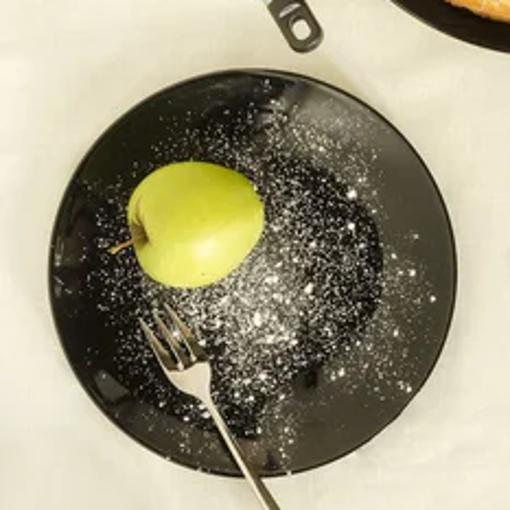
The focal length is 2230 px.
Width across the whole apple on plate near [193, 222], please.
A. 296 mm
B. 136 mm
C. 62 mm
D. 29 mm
C.
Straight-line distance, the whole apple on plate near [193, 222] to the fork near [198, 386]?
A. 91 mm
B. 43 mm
A.
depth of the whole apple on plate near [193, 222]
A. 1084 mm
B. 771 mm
A.
